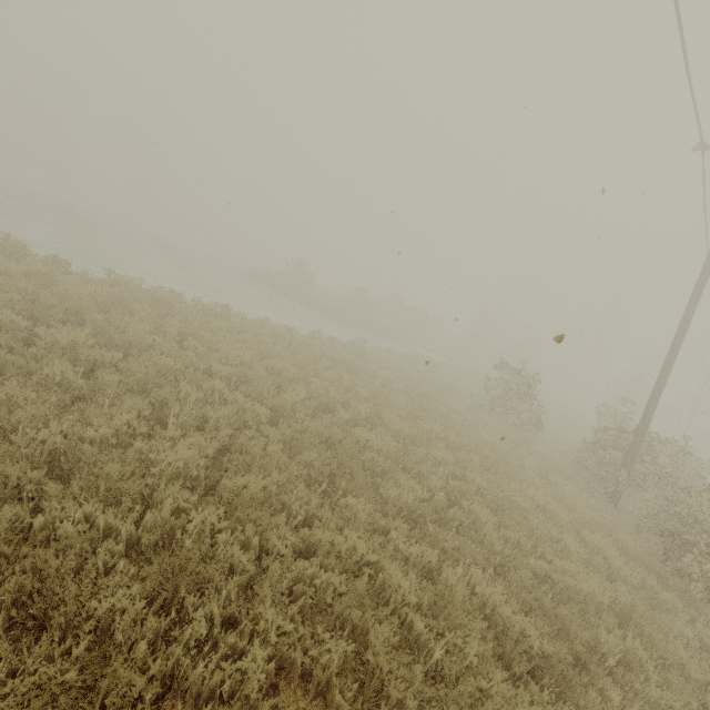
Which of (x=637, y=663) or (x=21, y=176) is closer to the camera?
(x=637, y=663)

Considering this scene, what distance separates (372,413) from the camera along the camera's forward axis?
381 inches

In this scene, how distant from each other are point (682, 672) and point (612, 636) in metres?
1.02

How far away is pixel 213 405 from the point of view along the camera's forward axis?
7414 millimetres

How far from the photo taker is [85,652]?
2.80 meters

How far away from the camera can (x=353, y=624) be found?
163 inches

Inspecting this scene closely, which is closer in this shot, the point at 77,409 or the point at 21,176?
the point at 77,409

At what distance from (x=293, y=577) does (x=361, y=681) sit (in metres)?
1.24

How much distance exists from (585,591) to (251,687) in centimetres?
562

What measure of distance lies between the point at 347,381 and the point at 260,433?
537 centimetres

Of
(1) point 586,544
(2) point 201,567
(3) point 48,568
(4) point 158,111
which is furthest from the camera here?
(4) point 158,111

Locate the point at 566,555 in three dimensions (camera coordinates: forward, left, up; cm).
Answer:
(716, -426, -404)

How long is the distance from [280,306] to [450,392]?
39.4ft

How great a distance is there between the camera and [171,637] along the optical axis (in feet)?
10.8

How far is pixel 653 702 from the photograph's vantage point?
476 centimetres

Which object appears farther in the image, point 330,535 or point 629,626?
point 629,626

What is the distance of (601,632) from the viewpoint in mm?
5512

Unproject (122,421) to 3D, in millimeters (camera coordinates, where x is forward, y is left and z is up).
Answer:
(5344, 3498, -994)

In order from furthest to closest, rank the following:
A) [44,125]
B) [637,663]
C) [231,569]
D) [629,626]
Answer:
[44,125] → [629,626] → [637,663] → [231,569]

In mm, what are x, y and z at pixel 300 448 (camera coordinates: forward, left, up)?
(6672, 1032, -1762)
